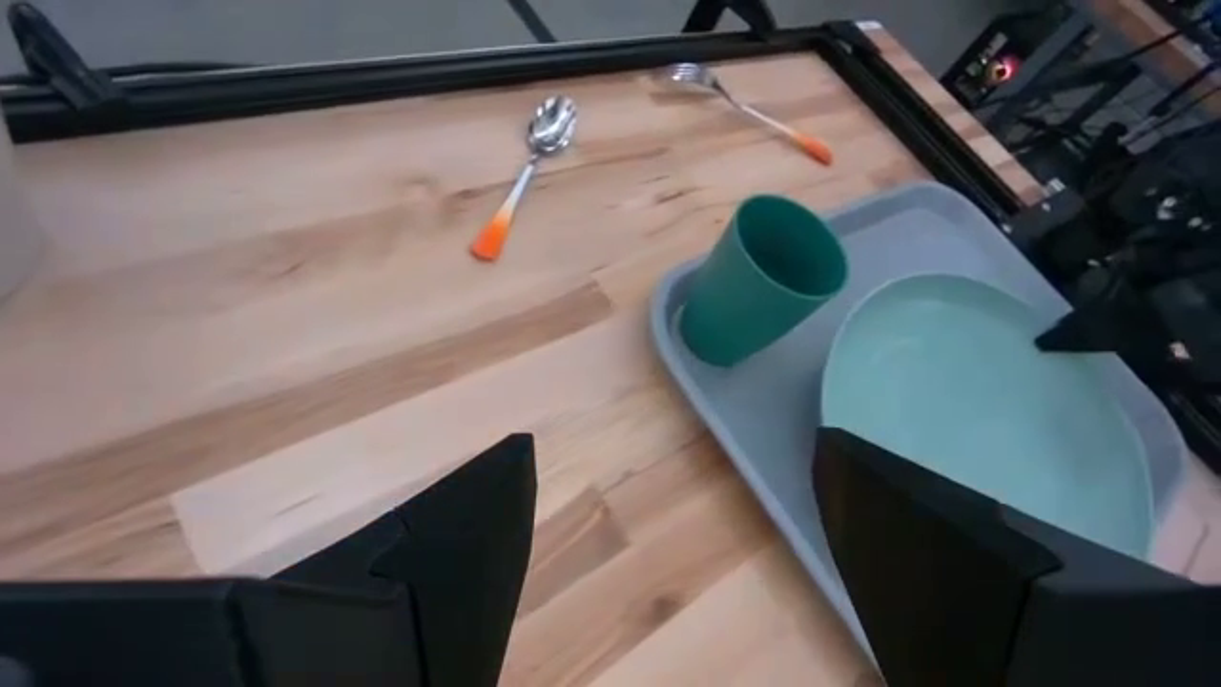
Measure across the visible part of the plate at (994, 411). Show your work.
Actual span ~ 24.0 cm
Opposite edges: (842, 326), (1145, 460)
Span in pixels = sqrt((1145 - 842)**2 + (460 - 326)**2) = 331 px
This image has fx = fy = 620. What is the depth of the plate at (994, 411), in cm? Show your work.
Distance = focal length * actual span / span in pixels = 620 * 24.0 / 331 = 45.0 cm
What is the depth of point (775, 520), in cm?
36.4
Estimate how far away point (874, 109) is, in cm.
72.3
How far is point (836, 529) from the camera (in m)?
0.096
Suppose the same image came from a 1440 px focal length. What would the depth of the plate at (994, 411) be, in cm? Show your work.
Distance = focal length * actual span / span in pixels = 1440 * 24.0 / 331 = 104.4 cm
